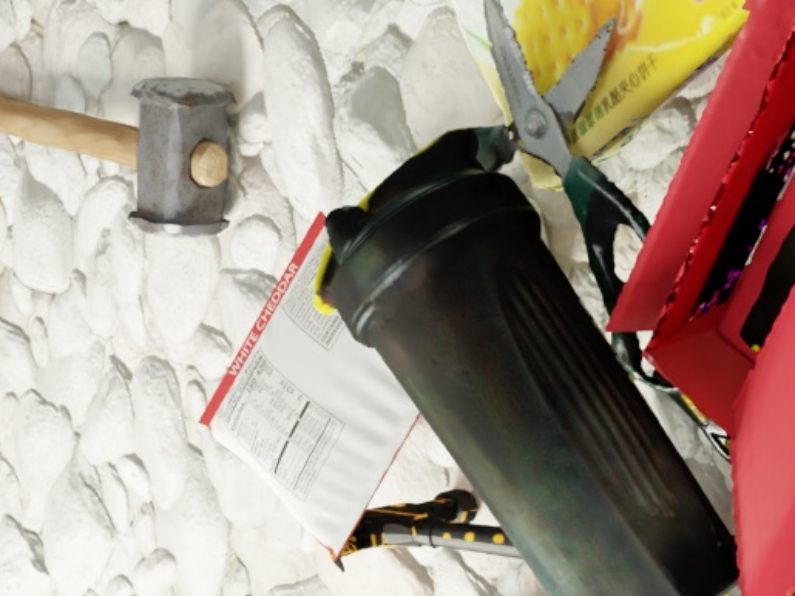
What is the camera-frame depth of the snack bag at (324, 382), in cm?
70.5
